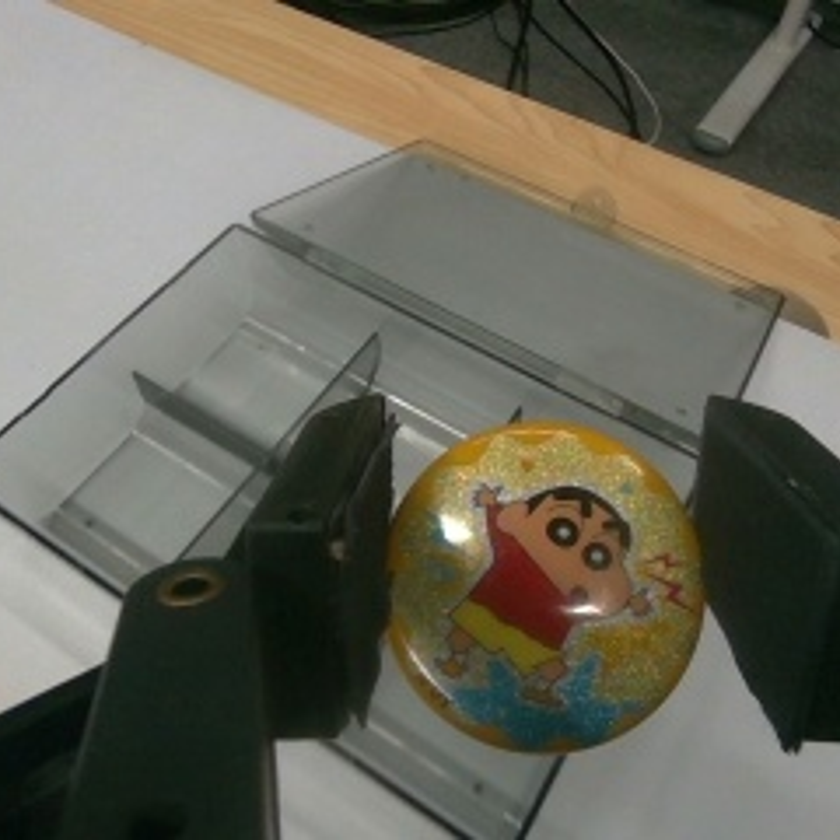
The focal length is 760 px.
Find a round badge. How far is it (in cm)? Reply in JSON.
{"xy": [544, 554], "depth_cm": 8.4}
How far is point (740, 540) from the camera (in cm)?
8.5
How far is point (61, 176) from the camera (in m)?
0.346
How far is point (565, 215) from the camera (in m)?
0.345
